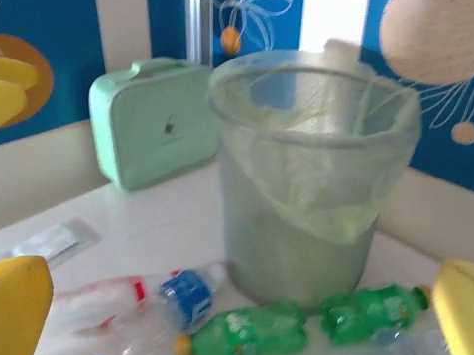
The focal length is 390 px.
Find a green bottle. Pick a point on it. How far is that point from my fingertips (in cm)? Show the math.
Where the fingertips would meet: pixel (243, 277), depth ≈ 9.4 cm
Green bottle: pixel (243, 336), depth ≈ 44.4 cm
Ahead = object depth − fingertip depth = 44.4 − 9.4 = 35.0 cm
Right of the fingertips ≈ 0.5 cm
Down from the fingertips ≈ 19.4 cm
Straight-line distance = √(ahead² + right² + down²) = √(35.0² + 0.5² + 19.4²) = 40.0 cm
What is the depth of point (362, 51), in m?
0.648
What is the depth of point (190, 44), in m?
0.901
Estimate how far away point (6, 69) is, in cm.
31.0
